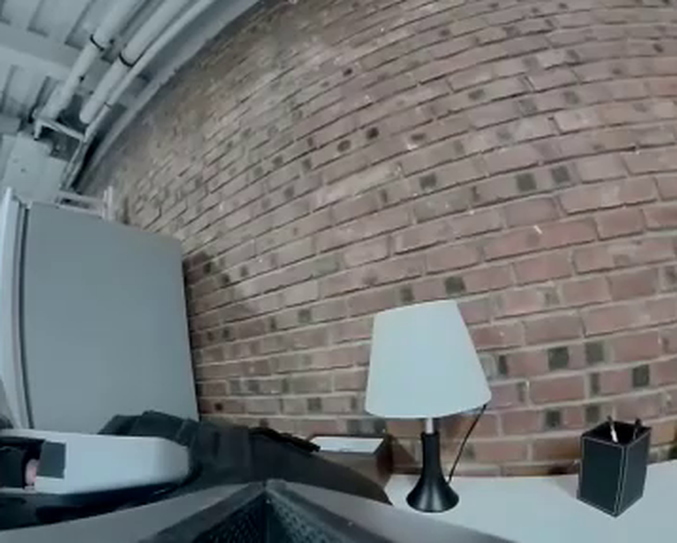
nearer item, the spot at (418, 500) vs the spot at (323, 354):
The spot at (418, 500).
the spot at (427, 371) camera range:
16.5 in.
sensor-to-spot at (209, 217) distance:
37.8 in.
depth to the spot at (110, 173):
56.8 in.
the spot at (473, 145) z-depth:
25.6 in.
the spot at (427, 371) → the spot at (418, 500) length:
10.3 in.
